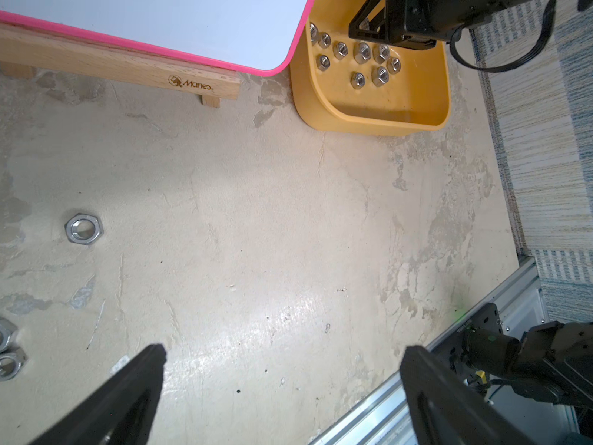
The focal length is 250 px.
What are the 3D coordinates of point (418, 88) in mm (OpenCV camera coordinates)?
(196, -203, 404)

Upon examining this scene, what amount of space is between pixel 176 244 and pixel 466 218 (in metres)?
0.504

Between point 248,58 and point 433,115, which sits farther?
point 433,115

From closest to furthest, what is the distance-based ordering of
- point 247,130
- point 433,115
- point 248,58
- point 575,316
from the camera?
point 248,58 → point 247,130 → point 433,115 → point 575,316

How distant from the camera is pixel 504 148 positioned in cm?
58.4

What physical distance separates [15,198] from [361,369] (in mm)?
406

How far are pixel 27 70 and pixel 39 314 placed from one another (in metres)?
0.187

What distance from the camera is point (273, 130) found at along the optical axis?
302 mm

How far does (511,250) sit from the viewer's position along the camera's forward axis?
55.9 centimetres

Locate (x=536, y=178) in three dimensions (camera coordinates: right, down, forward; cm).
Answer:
(51.9, -8.9, 55.8)

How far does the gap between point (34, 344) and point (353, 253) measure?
0.332 meters

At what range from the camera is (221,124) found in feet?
0.892

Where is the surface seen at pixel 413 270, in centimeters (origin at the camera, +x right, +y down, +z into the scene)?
(18.6, 7.1, 40.7)

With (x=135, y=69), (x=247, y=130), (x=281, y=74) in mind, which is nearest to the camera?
(x=135, y=69)

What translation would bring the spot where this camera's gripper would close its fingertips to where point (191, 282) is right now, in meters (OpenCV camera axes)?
(-0.103, 0.009, 0.153)

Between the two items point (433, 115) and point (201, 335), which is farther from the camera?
point (433, 115)

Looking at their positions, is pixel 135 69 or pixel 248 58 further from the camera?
pixel 248 58

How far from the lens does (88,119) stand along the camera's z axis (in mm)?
215

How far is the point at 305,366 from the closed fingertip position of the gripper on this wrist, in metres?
0.241

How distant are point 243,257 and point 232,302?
46 mm

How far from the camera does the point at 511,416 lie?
19.78 inches

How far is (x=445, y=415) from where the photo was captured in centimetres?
7.5

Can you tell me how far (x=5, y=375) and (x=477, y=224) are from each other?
0.667m

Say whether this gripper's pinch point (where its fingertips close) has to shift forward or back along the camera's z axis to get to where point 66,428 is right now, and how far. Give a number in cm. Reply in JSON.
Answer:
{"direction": "back", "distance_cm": 4.0}

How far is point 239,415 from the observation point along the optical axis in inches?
10.52

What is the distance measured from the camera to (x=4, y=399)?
183 mm

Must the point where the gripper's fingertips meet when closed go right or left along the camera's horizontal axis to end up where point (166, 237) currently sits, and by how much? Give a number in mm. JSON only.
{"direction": "left", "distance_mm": 125}
